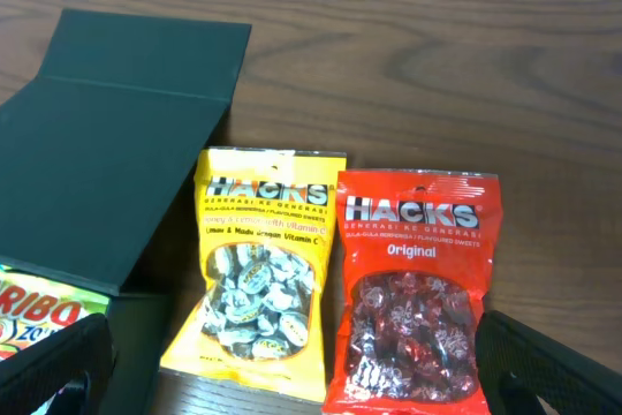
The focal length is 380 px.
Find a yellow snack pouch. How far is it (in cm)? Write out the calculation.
Position in the image: (249, 338)
Edges: (242, 384), (263, 150)
Span in pixels = sqrt((263 - 242)^2 + (384 - 150)^2) = 235 px
Physical span: about 16.5 cm
Distance from the camera = focal length * physical span / span in pixels = 380 * 16.5 / 235 = 26.7 cm
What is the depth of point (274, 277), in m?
0.25
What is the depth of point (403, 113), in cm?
29.6
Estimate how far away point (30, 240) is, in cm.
23.6
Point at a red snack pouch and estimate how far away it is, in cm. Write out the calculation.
Position in the image: (418, 214)
Edges: (344, 289), (481, 298)
Span in pixels = sqrt((481 - 344)^2 + (298 - 289)^2) = 137 px
Physical span: about 8.5 cm
Distance from the camera = focal length * physical span / span in pixels = 380 * 8.5 / 137 = 23.6 cm
